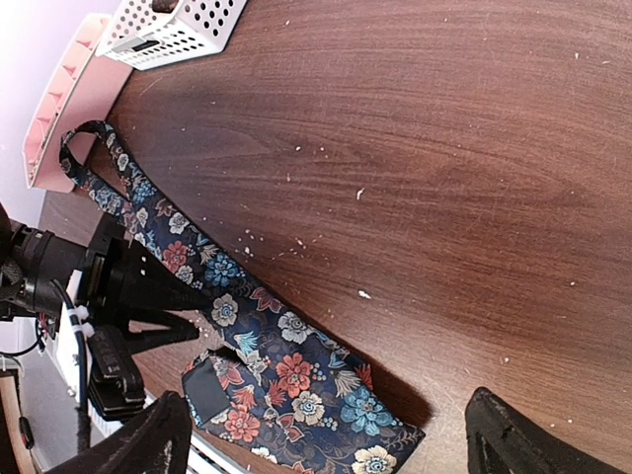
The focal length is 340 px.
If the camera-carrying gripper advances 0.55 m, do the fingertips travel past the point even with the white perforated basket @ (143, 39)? Yes.
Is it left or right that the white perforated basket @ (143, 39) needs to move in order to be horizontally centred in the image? right
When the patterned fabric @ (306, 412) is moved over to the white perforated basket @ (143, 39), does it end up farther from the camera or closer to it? farther
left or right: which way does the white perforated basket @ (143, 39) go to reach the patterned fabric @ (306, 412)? right
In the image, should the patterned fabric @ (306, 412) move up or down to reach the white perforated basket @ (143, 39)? up
